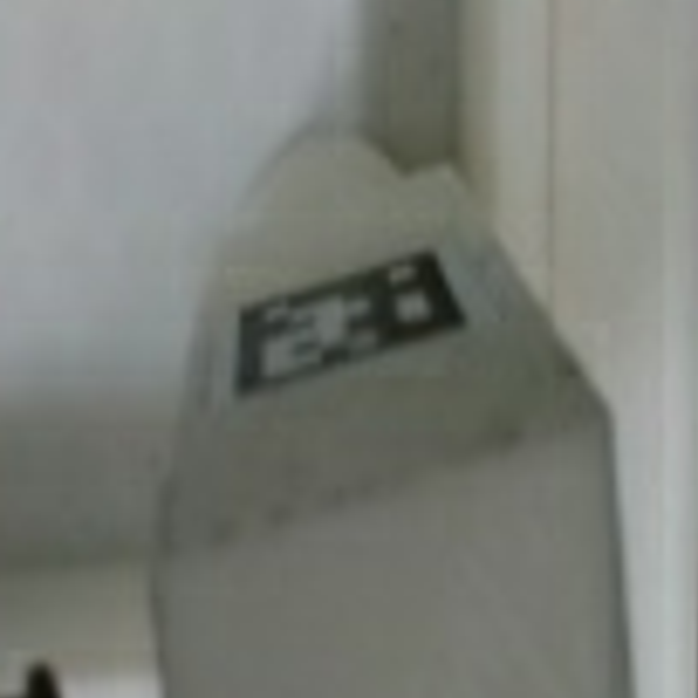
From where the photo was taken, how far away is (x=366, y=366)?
0.289 feet

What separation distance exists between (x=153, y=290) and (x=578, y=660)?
0.329 feet

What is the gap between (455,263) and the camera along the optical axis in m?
0.104

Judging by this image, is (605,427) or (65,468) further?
(65,468)

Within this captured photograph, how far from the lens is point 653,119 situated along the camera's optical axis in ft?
0.451

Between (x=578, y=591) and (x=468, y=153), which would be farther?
(x=468, y=153)

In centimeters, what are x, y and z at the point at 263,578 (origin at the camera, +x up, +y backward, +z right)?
(-0.8, -7.0, -0.5)

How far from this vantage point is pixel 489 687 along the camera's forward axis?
73 millimetres

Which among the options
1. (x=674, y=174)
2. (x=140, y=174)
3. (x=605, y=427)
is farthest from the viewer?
(x=140, y=174)

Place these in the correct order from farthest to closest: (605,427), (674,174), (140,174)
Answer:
(140,174) > (674,174) > (605,427)

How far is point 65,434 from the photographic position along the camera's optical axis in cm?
16.3

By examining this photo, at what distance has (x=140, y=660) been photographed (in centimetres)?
14.6

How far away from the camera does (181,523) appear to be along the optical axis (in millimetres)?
74

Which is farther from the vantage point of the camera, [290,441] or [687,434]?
[687,434]

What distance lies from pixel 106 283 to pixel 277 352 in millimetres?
72

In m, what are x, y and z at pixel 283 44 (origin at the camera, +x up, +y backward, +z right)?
(0.025, -0.159, -0.010)

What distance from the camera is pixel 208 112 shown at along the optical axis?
159mm

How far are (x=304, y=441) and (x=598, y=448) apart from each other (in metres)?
0.021

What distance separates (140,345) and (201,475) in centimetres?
8.6

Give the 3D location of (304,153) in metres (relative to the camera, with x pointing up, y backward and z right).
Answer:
(0.016, -0.159, -0.007)

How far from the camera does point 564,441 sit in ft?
0.232

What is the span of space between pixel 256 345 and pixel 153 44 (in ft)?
0.219
